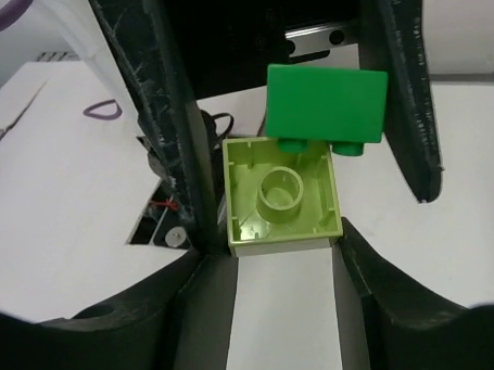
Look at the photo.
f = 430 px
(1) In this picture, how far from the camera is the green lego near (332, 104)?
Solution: 11.8 cm
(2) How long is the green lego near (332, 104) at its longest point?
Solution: 3.2 cm
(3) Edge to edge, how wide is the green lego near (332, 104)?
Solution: 1.9 cm
